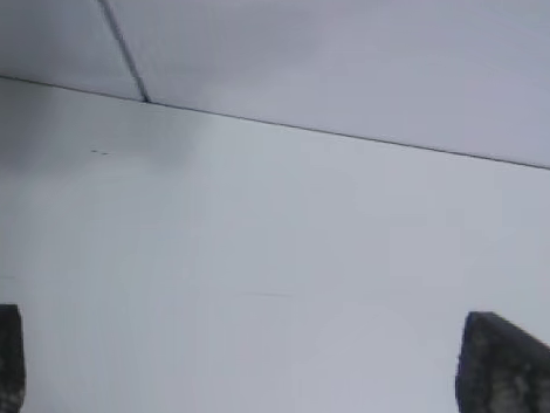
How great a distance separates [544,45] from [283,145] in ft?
0.55

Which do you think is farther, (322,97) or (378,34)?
(322,97)

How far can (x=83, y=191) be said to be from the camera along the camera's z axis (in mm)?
342

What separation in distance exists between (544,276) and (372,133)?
0.13 metres

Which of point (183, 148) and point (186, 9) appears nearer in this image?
point (186, 9)

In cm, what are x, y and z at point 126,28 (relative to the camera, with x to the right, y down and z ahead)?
(-6.3, -7.6, 25.2)

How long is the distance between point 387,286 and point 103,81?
0.20 meters

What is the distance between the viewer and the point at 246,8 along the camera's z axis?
220mm

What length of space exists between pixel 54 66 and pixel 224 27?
123mm

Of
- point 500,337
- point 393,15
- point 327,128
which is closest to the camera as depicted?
point 500,337

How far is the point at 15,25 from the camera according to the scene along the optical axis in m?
0.27

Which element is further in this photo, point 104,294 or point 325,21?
point 104,294

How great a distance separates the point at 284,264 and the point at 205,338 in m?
0.06

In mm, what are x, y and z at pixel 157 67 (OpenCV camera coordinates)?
(-58, -69, 293)

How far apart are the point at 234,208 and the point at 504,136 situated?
0.495 feet

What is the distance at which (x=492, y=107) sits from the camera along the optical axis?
285 mm

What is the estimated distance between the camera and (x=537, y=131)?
30.9cm

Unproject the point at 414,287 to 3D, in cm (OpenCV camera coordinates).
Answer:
(8.0, 4.6, 34.9)

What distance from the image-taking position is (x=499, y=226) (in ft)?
1.18

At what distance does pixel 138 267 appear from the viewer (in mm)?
337

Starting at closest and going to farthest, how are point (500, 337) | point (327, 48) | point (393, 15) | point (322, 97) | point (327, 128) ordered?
point (500, 337) → point (393, 15) → point (327, 48) → point (322, 97) → point (327, 128)

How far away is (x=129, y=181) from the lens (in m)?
0.35

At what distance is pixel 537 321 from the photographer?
1.154 ft
